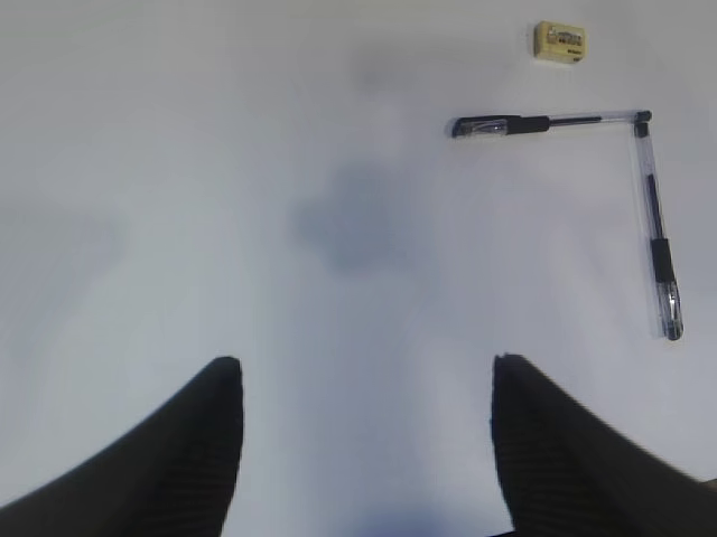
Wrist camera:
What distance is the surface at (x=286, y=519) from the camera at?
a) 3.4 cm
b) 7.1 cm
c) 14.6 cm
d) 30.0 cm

d

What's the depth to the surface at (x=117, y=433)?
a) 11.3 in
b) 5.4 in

a

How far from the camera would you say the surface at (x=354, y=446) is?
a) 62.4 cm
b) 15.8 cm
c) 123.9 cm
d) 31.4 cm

d

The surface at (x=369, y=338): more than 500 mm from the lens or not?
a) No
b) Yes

a

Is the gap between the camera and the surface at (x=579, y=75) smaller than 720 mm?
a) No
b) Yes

b

